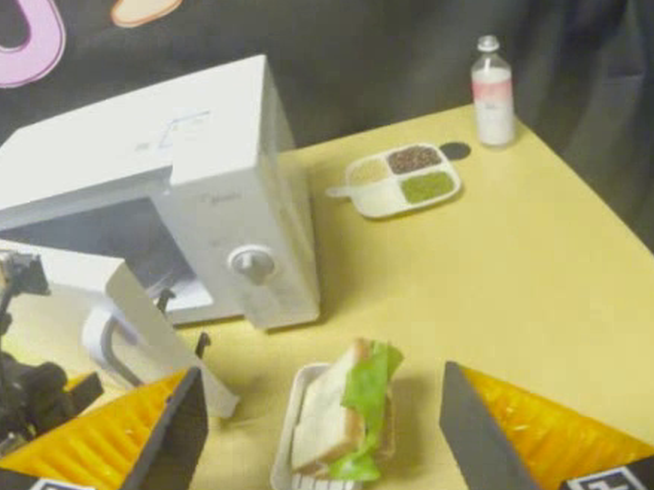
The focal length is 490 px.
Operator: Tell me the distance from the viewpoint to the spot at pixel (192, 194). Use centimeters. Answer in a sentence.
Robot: The estimated depth of the spot at pixel (192, 194) from the camera is 39.8 centimeters.
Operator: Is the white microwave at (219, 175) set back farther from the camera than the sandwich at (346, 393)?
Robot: yes
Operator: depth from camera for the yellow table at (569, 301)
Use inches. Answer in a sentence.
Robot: From the viewpoint of this photo, the yellow table at (569, 301) is 18.5 inches away.
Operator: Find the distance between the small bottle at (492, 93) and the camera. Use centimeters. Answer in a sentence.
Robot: The z-distance from the camera to the small bottle at (492, 93) is 65.6 centimeters.
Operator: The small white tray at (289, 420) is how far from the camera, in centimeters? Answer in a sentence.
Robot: From the viewpoint of this photo, the small white tray at (289, 420) is 41.2 centimeters away.
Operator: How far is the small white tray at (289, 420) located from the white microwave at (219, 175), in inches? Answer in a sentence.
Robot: Measured in 3D, the distance from the small white tray at (289, 420) to the white microwave at (219, 175) is 10.0 inches.
